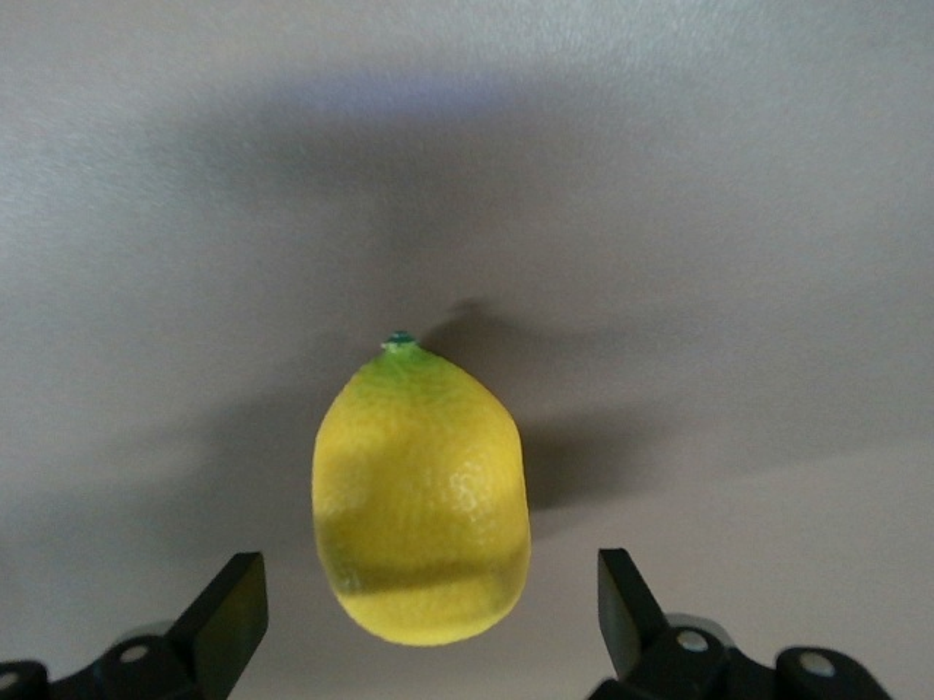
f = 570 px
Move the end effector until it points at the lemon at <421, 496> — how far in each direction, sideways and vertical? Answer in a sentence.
Depth aside, aligning with the lemon at <421, 496> needs a move of 0.1 cm left and 2.9 cm up.
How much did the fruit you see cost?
I can't tell from the photo.
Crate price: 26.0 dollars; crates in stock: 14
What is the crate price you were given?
26.0 dollars
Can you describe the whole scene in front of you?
A yellow lemon with a greenish tip sits on a plain grey surface, with soft shadows around it. The two black fingers of my gripper reach in from the bottom left and bottom right corners.
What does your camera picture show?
It shows a yellow lemon on a plain grey surface, with two black gripper fingers at the lower edge.
